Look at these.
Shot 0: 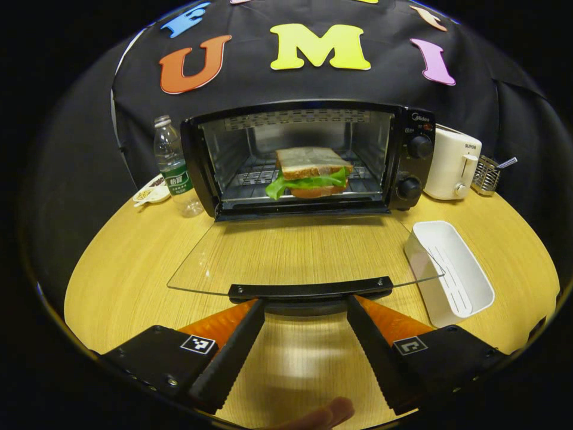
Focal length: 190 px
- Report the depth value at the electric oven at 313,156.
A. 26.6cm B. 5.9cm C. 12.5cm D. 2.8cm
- A
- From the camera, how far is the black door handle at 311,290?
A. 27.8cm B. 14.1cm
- B
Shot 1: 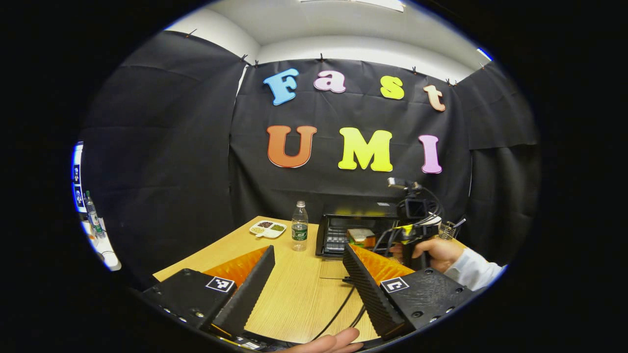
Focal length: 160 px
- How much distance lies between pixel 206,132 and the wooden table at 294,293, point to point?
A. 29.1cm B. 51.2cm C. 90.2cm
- C
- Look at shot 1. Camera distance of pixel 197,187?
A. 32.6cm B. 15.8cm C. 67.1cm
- C
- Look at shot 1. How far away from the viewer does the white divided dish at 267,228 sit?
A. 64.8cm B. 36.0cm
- A
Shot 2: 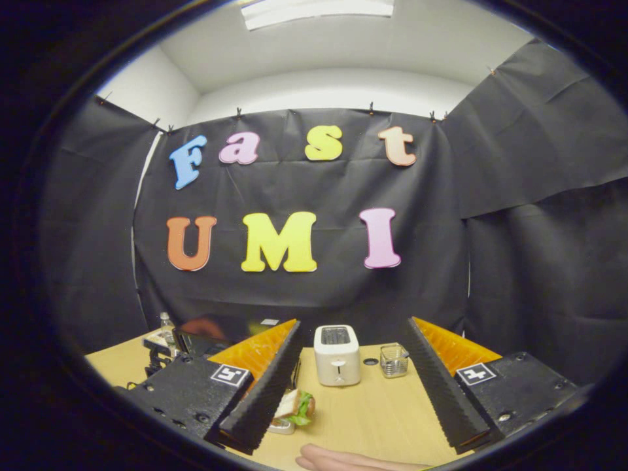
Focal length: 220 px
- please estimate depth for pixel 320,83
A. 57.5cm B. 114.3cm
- B
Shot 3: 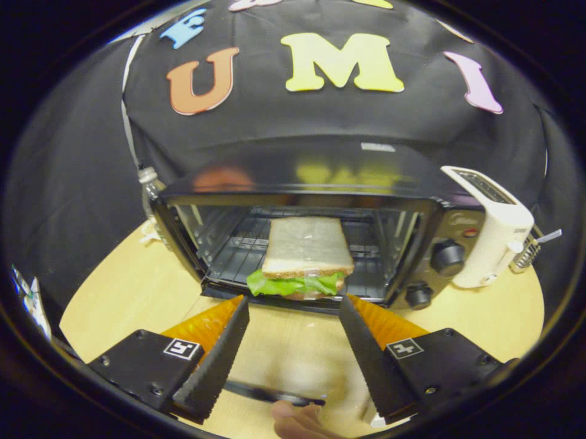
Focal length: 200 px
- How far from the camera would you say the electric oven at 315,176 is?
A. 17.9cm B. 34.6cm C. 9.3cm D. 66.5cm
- A
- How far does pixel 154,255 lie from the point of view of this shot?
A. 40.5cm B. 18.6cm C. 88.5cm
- A
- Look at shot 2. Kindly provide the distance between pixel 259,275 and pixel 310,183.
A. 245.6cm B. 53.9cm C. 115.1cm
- B
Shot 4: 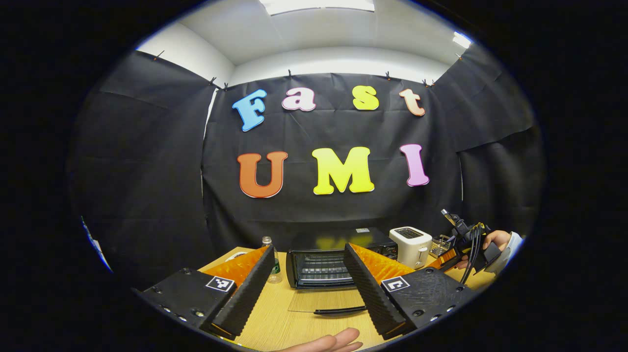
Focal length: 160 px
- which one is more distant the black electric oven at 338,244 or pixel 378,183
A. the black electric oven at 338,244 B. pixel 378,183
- B
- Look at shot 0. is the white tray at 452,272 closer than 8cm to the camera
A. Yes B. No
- B
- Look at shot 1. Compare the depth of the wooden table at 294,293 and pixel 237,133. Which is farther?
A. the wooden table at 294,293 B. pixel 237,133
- B
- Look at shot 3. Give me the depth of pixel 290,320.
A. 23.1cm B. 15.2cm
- A
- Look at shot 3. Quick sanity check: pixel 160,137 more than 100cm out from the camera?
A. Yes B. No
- B
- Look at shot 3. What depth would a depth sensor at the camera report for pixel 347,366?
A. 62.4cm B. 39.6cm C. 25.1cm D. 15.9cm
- D
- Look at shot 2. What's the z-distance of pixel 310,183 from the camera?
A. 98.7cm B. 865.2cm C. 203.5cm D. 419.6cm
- A
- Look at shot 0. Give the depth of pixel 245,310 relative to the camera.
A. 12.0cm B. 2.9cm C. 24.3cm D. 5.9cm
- A
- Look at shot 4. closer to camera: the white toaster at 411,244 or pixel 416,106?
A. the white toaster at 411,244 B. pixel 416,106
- A
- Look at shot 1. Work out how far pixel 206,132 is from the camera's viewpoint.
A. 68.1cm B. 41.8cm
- A
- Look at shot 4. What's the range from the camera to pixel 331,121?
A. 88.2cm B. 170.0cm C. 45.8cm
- A
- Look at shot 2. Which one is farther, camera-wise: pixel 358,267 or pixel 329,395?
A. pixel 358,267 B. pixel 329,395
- A
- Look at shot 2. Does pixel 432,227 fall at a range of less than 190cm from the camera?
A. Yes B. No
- A
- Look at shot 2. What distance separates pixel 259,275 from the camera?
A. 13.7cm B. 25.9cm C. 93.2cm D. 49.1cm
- C
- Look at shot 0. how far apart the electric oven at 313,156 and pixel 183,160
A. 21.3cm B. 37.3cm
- A
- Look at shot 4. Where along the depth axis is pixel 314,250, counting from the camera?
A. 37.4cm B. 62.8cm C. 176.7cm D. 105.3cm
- A
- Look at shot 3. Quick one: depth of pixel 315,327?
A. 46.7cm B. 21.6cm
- B
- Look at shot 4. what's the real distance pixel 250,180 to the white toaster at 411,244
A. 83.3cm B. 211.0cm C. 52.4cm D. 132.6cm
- A
